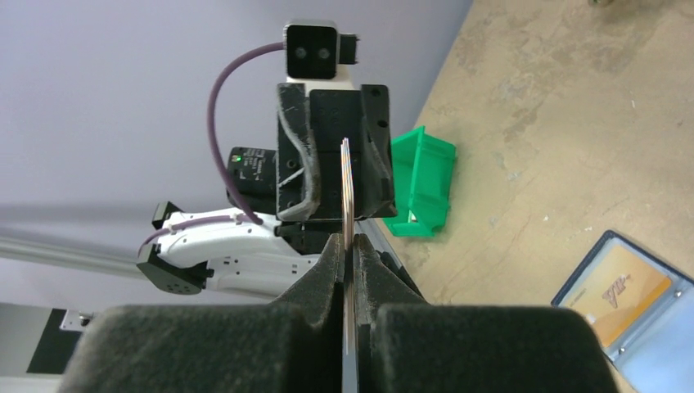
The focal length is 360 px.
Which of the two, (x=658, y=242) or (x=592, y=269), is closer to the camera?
(x=658, y=242)

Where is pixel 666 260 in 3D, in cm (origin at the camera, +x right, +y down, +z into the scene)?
(27.9, 5.2, 31.3)

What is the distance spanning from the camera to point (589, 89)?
1.389 feet

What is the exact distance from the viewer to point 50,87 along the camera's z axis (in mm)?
626

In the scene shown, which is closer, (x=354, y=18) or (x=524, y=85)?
(x=524, y=85)

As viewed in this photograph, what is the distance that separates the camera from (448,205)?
0.606 m

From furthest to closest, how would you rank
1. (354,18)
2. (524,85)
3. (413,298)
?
(354,18) > (524,85) > (413,298)

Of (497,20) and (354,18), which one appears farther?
(354,18)

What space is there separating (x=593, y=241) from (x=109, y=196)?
0.852 metres

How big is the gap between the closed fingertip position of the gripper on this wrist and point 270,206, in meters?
0.218

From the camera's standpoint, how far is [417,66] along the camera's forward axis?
786 mm

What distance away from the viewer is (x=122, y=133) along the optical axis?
689mm

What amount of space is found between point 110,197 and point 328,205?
690 millimetres

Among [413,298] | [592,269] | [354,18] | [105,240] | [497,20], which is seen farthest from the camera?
[105,240]

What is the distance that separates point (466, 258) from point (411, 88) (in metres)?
0.435

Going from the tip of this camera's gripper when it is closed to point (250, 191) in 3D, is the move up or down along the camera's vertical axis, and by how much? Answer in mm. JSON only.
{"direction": "up", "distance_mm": 25}

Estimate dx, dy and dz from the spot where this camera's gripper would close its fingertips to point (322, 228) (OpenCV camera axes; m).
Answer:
(-0.030, 0.011, 0.219)

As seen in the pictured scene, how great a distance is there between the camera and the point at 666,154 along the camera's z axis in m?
0.334

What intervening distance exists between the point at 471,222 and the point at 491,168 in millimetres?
87

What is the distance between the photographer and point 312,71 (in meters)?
0.285

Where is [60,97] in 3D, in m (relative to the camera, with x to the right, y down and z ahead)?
(-0.532, -0.190, 0.637)

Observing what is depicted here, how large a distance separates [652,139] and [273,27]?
2.043 ft

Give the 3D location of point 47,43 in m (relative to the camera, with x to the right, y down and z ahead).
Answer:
(-0.520, -0.270, 0.598)

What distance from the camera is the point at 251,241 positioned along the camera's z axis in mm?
415

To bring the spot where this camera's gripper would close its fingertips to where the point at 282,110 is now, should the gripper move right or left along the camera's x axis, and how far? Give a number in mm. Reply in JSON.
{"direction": "left", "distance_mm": 47}

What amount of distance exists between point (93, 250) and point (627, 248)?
0.958m

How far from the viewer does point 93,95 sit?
64.8 cm
